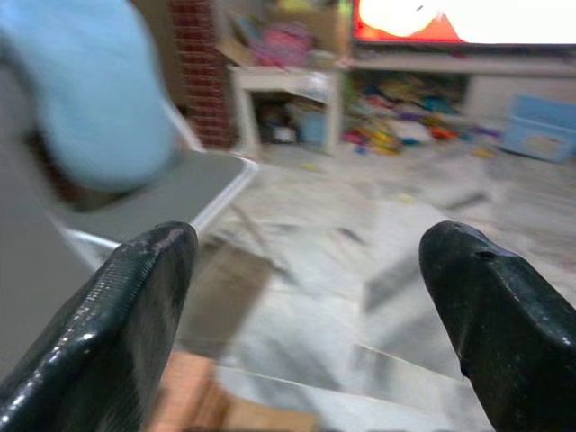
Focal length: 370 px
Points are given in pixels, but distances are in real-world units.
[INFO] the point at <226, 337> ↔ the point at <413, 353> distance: 18.9 inches
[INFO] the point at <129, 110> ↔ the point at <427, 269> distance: 34.0 inches
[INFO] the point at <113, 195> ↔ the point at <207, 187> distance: 8.6 inches
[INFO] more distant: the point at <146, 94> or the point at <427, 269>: the point at <146, 94>
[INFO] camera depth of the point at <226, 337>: 38.0 inches
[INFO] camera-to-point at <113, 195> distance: 32.8 inches
